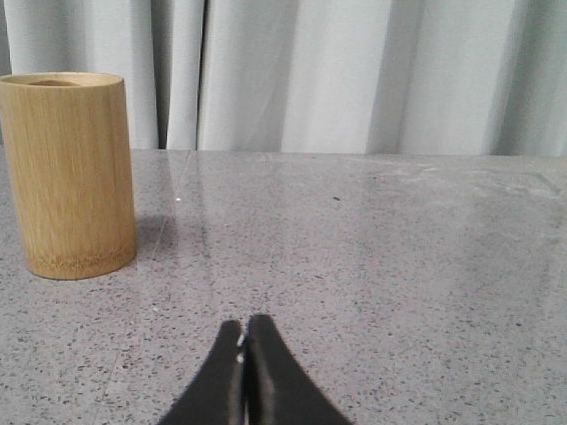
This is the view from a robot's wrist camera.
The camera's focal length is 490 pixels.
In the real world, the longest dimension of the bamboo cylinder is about 15.0 centimetres.
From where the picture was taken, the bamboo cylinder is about 30.9 centimetres away.
